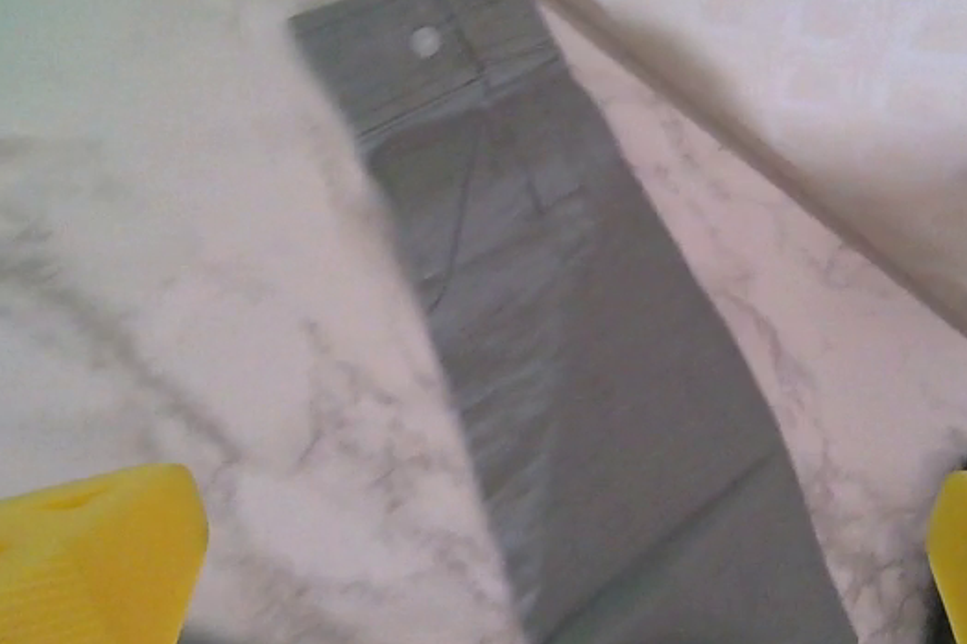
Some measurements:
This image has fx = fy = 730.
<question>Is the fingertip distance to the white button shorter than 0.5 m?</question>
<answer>Yes.</answer>
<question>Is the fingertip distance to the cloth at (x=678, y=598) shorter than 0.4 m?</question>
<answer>Yes.</answer>
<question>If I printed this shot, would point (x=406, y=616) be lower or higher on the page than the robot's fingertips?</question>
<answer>Lower.</answer>
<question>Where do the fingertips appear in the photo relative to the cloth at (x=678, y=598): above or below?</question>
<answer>Above.</answer>
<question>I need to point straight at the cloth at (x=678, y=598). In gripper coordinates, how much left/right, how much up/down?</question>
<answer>0.054 m to the right, then 0.229 m down.</answer>
